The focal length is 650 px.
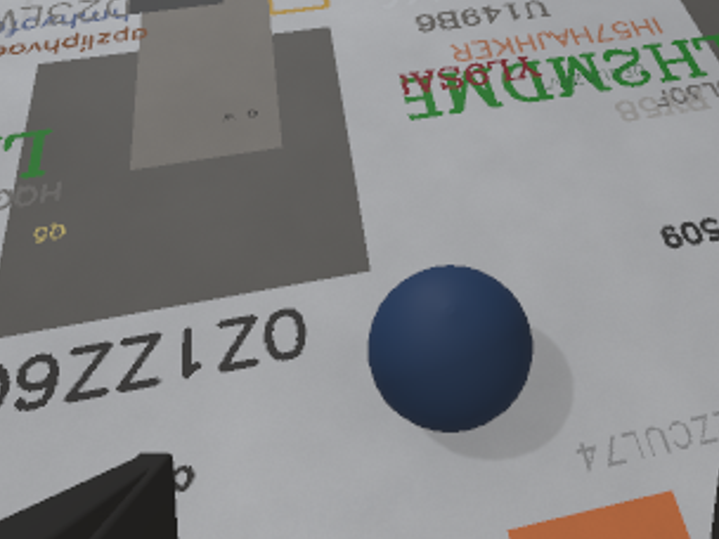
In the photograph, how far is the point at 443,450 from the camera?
17.6 centimetres

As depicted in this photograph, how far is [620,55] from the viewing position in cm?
24.4

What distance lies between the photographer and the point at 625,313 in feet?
0.616

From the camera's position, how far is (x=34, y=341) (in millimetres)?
210

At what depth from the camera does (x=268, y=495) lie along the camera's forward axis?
0.177 meters

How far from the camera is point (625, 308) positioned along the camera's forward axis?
189 millimetres

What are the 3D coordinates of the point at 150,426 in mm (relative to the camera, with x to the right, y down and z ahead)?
(-55, 43, 191)

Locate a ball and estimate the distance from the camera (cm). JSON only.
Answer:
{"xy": [450, 348], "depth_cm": 14.6}

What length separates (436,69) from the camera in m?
0.251

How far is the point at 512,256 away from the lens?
20.3cm
